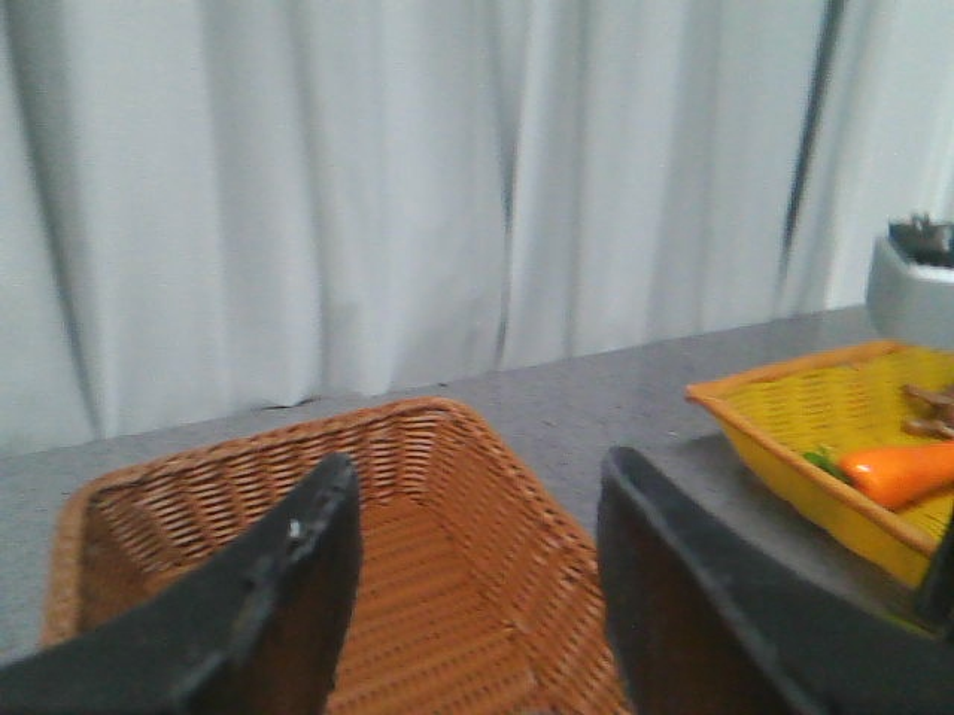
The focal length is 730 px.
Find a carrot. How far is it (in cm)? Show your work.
Pixel: (892, 475)
Edges: (895, 447), (900, 505)
Span in pixels = sqrt((900 - 895)^2 + (505 - 447)^2) = 58 px
True span ≈ 3.9 cm
Depth = focal length * true span / span in pixels = 730 * 3.9 / 58 = 49.1 cm
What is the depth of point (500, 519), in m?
0.413
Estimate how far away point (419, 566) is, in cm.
42.5
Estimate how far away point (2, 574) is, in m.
0.443
